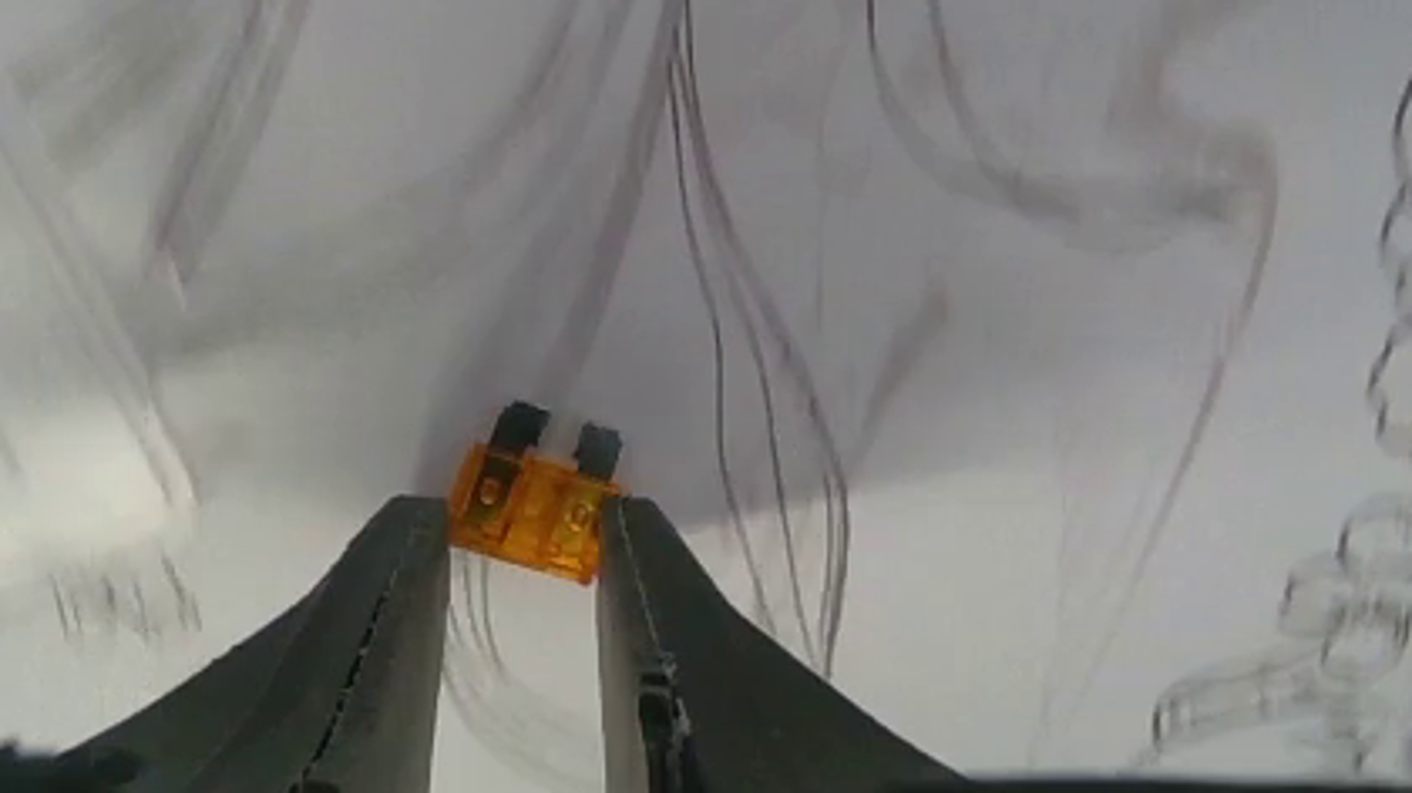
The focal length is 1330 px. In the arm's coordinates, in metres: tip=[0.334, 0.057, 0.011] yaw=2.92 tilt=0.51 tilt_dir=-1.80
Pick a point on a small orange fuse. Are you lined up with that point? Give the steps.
Small orange fuse: at (519, 505)
Spot straight below the gripper: (484, 530)
Gap right in the picture ~ 0.003 m
Gap up in the picture ~ 0.004 m
Picture right, in the arm's axes = (cos(yaw), sin(yaw)) = (cos(2.92), sin(2.92)) = (-0.976, 0.220)
Picture up, in the arm's axes = (-sin(yaw), cos(yaw)) = (-0.220, -0.976)
Move = gap right * picture right + gap up * picture up = 0.003 * (-0.976, 0.220) + 0.004 * (-0.220, -0.976) = (-0.004, -0.003) m
Target = tip + move = (0.334, 0.057) + (-0.004, -0.003) = (0.330, 0.054) m
Length of the move = sqrt((-0.004)**2 + (-0.003)**2) = 0.005 m
Lined up (within 0.02 m)? 0.005 < 0.02, so yes
